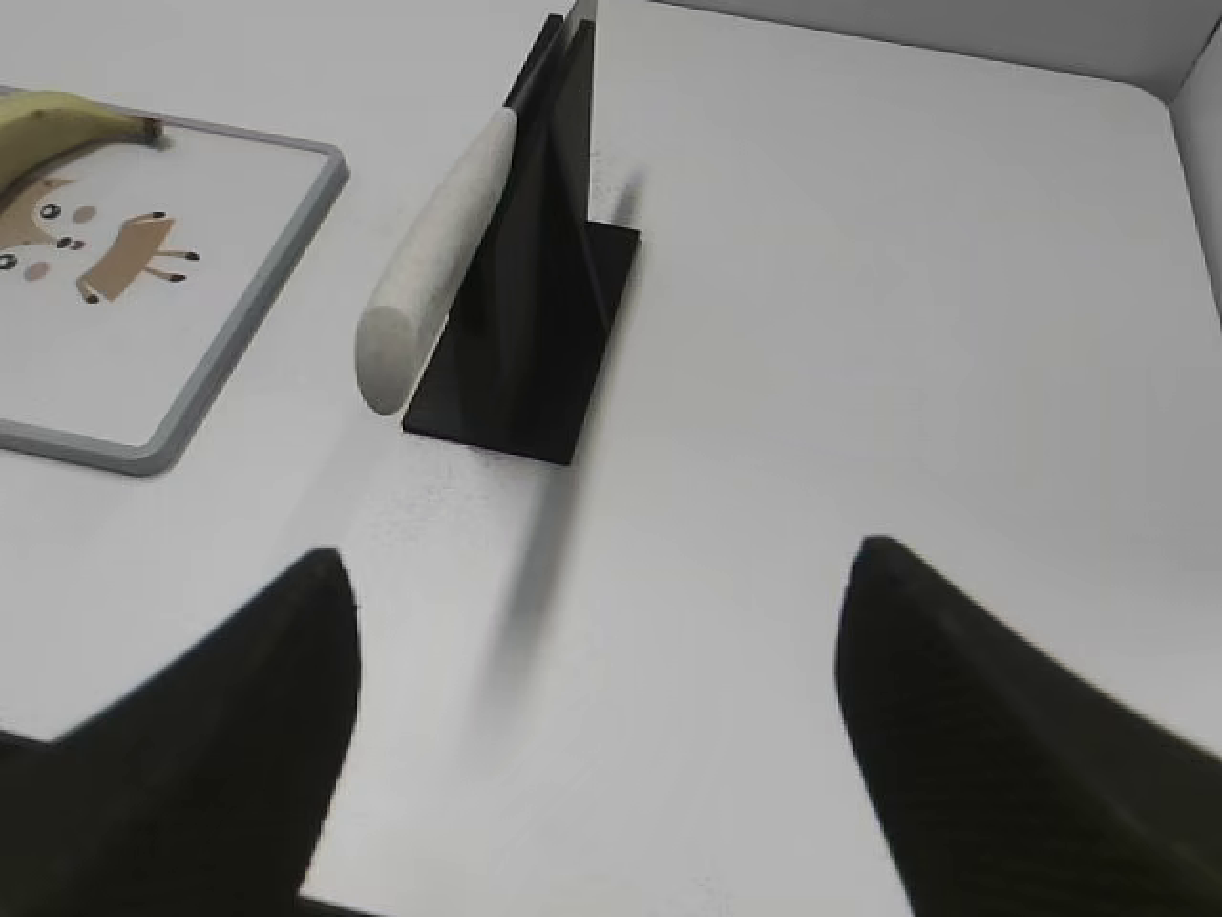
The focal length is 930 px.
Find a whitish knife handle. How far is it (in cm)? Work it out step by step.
Position in the image: (401, 325)
Edge pixels: (404, 243), (465, 270)
Size in pixels = √((465 − 404)² + (270 − 243)²) = 67 px
Physical size ≈ 2.0 cm
Distance = focal length × physical size ÷ size in pixels = 930 × 2.0 ÷ 67 = 27.8 cm
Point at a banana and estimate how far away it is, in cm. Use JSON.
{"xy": [44, 125], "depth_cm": 49.1}
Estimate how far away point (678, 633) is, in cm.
37.3
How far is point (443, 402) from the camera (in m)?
0.43
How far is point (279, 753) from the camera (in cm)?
9.3
